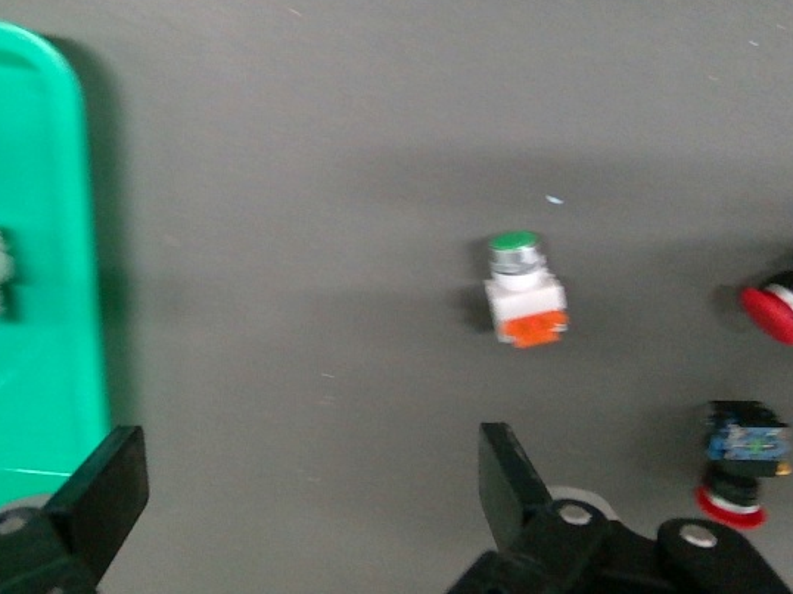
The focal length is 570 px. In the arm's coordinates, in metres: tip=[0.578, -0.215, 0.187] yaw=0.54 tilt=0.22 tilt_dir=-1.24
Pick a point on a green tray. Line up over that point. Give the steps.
Green tray: pixel (67, 255)
Spot straight below the gripper: (347, 254)
Offset right in the image ~ -0.157 m
Offset up in the image ~ 0.010 m
Image right, in the arm's axes = (cos(yaw), sin(yaw)) = (cos(0.54), sin(0.54)) = (0.858, 0.514)
Image up, in the arm's axes = (-sin(yaw), cos(yaw)) = (-0.514, 0.858)
Move = offset right * image right + offset up * image up = -0.157 * (0.858, 0.514) + 0.010 * (-0.514, 0.858) = (-0.140, -0.072) m
New position = tip + move = (0.578, -0.215) + (-0.140, -0.072) = (0.438, -0.287) m
Length of the move = sqrt((-0.140)**2 + (-0.072)**2) = 0.157 m
Lined up before moving (within 0.02 m)? 0.157 >= 0.02, so no
